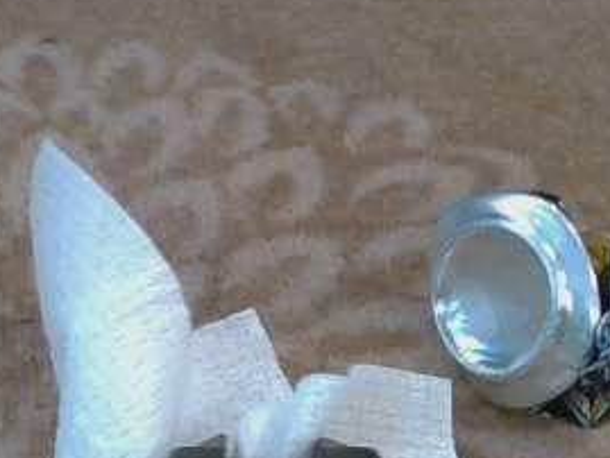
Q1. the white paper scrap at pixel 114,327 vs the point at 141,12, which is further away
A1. I think the point at 141,12.

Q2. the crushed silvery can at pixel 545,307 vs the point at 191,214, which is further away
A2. I think the point at 191,214.

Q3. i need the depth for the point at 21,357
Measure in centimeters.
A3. 26.8 cm, roughly.

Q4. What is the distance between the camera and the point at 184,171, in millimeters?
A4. Close to 363 mm.

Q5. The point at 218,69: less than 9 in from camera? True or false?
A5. False

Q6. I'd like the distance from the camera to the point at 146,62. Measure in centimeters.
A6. 43.0 cm from the camera.

